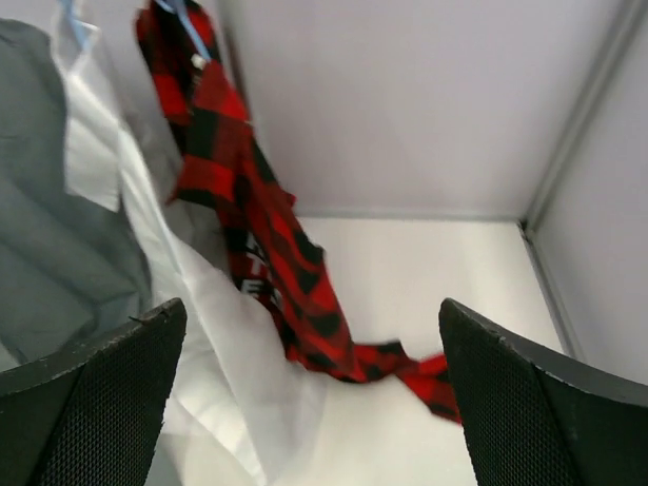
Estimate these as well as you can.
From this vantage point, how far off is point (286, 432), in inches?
16.9 inches.
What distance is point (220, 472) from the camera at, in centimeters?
48.4 centimeters.
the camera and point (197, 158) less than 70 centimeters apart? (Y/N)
Y.
